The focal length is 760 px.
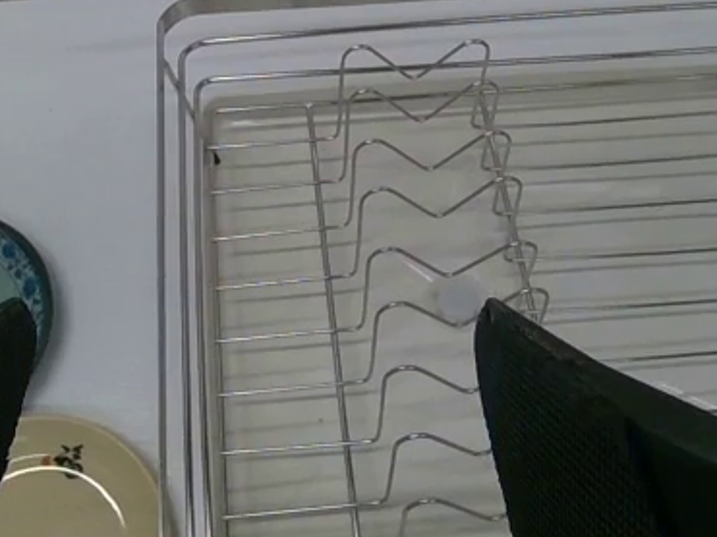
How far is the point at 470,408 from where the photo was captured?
43.1cm

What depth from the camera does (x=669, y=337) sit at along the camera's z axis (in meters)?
0.455

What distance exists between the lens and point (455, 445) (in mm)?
428

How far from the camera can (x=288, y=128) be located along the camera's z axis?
0.494 meters

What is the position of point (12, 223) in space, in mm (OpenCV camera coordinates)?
(-226, -29, 475)

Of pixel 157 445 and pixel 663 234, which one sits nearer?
pixel 157 445

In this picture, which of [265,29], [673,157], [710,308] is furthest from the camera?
[265,29]

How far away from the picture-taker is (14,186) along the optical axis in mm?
484

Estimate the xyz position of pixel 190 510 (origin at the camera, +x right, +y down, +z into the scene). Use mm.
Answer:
(-92, 131, 412)

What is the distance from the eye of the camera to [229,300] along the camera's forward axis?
443 millimetres

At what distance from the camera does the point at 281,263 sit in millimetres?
453

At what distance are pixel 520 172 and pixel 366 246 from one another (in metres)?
0.113

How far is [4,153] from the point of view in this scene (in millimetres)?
493

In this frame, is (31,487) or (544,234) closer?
(31,487)

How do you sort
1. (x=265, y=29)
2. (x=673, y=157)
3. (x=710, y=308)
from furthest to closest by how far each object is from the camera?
(x=265, y=29) > (x=673, y=157) > (x=710, y=308)

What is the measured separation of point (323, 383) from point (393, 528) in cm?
8.4

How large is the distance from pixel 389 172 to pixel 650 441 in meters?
0.411

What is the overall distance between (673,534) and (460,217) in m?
0.404

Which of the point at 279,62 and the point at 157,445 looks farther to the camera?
the point at 279,62

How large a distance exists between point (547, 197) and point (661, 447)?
41.9 cm

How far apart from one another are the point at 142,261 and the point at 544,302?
0.245 metres

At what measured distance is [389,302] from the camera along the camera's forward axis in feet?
1.473

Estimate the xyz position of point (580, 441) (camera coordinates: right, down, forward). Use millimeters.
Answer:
(27, 21, 99)
